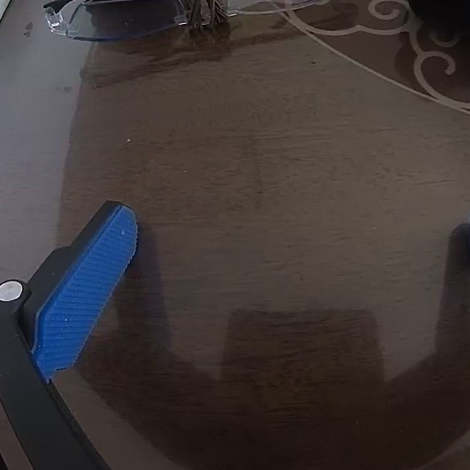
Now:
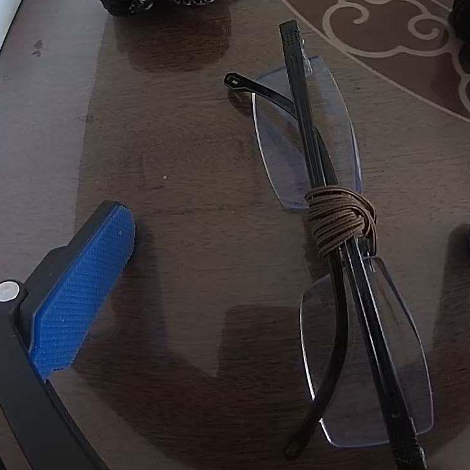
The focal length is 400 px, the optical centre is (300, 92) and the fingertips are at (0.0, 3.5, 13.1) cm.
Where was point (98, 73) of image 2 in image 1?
[89, 56]
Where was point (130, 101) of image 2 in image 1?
[118, 85]
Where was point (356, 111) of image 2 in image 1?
[310, 84]
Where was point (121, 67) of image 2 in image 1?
[109, 50]
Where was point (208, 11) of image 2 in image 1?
out of view
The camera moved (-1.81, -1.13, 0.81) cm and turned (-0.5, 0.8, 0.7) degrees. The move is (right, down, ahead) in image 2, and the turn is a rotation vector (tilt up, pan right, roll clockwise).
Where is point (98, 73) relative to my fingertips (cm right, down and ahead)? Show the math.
Same point in image 1: (89, 56)
Lens distortion: too large to triangulate
Estimated depth ≈ 14.9 cm
Right of the camera ≈ -8.2 cm
Down from the camera ≈ -0.8 cm
From the fingertips = (right, down, depth) - fingertips = (-8.2, -0.8, 14.9) - (0.0, 3.5, 13.1) = (-8.2, -4.3, 1.8) cm
Between the fingers? no
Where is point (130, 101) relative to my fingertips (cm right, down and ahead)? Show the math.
Same point in image 1: (118, 85)
Lens distortion: too large to triangulate
Estimated depth ≈ 14.1 cm
Right of the camera ≈ -6.4 cm
Down from the camera ≈ 0.3 cm
From the fingertips = (right, down, depth) - fingertips = (-6.4, 0.3, 14.1) - (0.0, 3.5, 13.1) = (-6.4, -3.2, 1.0) cm
Between the fingers? no
